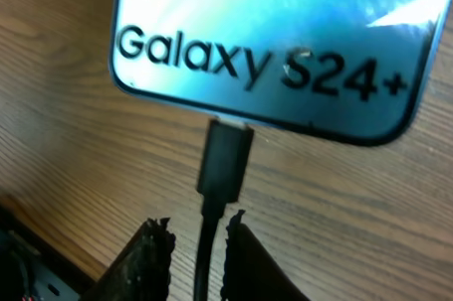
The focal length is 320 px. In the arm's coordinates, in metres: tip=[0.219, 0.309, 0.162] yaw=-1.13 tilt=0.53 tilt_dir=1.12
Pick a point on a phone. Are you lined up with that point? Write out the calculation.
Phone: at (277, 36)
Where the gripper would land: (277, 159)
Gap right in the image ≈ 0.023 m
Gap up in the image ≈ 0.056 m
Image right, in the arm's axes = (cos(yaw), sin(yaw)) = (cos(-1.13), sin(-1.13)) = (0.427, -0.904)
Image up, in the arm's axes = (-sin(yaw), cos(yaw)) = (0.904, 0.427)
Move = gap right × image right + gap up × image up = 0.023 × (0.427, -0.904) + 0.056 × (0.904, 0.427) = (0.060, 0.003) m
Goal = tip + move = (0.219, 0.309) + (0.060, 0.003) = (0.279, 0.312) m
Length of the move = √(0.060² + 0.003²) = 0.060 m
Lined up (within 0.02 m)? 0.060 ≥ 0.02, so no
